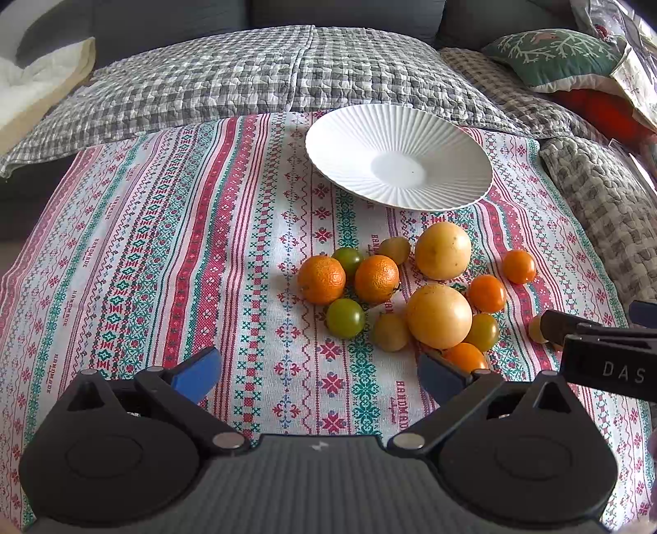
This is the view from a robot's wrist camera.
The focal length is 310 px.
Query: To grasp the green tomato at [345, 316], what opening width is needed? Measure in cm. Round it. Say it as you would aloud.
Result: three centimetres
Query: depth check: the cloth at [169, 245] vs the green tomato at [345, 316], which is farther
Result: the cloth
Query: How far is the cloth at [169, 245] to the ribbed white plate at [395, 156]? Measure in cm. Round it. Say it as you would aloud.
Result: twenty-eight centimetres
